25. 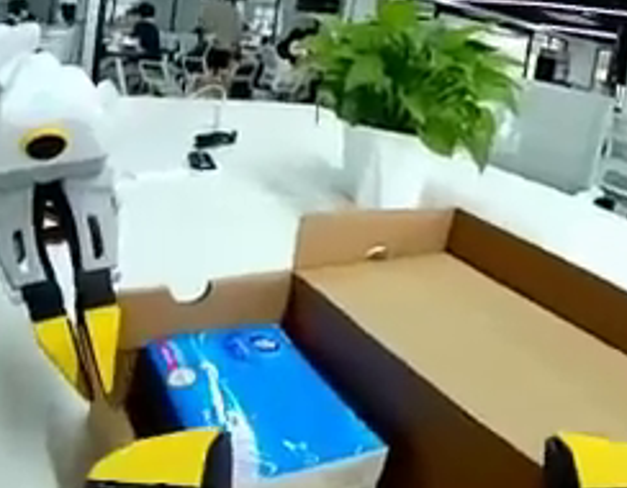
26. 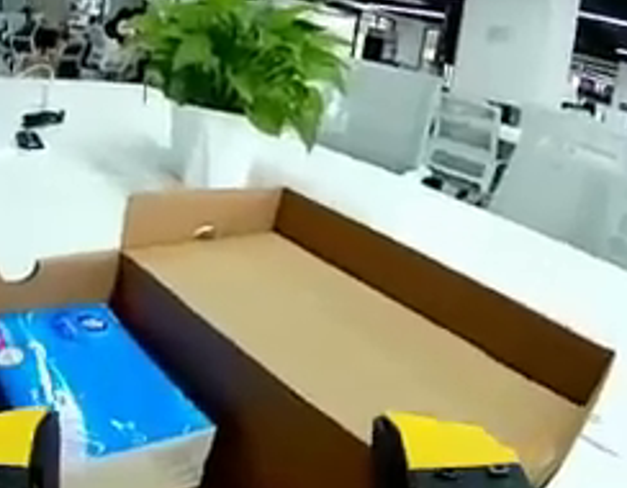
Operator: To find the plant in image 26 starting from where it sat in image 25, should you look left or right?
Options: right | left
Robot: left
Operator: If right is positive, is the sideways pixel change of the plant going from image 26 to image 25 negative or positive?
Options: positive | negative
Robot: positive
